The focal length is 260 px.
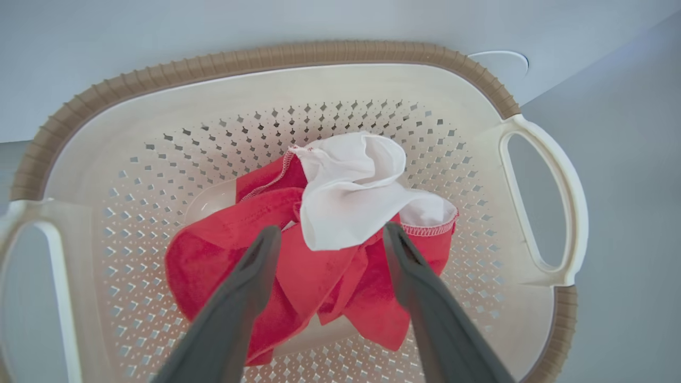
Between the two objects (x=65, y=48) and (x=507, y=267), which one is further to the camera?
(x=507, y=267)

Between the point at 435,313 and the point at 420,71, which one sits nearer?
the point at 435,313

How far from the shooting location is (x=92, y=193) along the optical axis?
15.0 centimetres

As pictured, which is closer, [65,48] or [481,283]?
[65,48]

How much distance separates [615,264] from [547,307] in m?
0.275

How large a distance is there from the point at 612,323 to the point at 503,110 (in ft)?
1.074

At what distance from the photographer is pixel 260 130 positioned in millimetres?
197

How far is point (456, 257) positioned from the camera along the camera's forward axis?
8.63 inches

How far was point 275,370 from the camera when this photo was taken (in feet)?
0.704

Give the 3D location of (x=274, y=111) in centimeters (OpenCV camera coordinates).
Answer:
(-4.5, -5.3, 18.4)

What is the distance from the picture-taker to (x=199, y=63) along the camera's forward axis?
0.145 meters

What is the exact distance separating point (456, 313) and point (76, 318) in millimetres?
186

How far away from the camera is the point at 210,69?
14.7cm

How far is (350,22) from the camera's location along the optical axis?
14.0cm

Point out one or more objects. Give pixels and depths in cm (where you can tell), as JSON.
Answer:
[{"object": "red-and-white garment", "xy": [329, 234]}, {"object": "cream basket", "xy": [265, 55], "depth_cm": 15.0}]

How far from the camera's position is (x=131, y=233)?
0.181m

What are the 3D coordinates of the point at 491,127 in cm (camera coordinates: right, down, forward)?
(10.1, -3.9, 16.9)

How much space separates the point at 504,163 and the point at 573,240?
0.192 feet
